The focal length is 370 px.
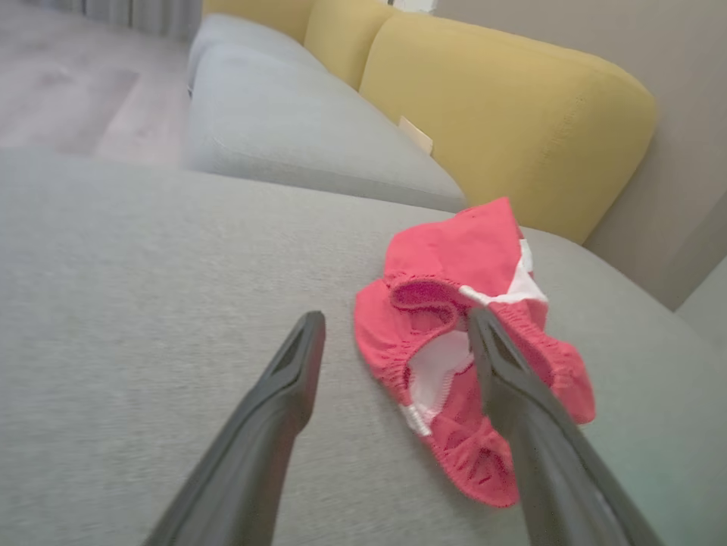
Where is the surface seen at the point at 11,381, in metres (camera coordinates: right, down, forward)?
(-0.163, 0.050, 0.174)

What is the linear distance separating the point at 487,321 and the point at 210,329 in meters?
0.18

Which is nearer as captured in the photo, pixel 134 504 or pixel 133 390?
pixel 134 504

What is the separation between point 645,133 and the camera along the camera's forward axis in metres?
0.75

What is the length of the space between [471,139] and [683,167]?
46.6cm

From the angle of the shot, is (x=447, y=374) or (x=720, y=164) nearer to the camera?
(x=447, y=374)

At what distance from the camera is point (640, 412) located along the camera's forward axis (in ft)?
0.99

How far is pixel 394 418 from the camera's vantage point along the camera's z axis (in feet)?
0.72

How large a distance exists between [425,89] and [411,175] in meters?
0.51

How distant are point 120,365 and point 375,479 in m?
0.14

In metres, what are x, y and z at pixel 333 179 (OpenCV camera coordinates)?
(-0.052, -0.167, 0.674)

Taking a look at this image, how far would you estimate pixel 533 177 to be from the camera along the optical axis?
752mm

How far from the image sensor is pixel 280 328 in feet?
0.81

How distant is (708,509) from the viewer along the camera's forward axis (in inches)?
9.78

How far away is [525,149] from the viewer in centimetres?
75.2

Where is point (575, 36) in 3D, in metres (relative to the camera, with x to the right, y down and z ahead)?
(0.603, -0.674, 1.008)

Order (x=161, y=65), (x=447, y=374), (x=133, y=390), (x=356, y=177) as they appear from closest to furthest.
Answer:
(x=133, y=390), (x=447, y=374), (x=356, y=177), (x=161, y=65)

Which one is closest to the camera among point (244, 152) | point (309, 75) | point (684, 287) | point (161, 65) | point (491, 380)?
point (491, 380)

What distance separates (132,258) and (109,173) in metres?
0.14

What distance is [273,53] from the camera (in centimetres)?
150.7

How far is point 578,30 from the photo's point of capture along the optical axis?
1001 millimetres

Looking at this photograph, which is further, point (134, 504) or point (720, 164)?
point (720, 164)

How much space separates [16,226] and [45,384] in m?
0.14
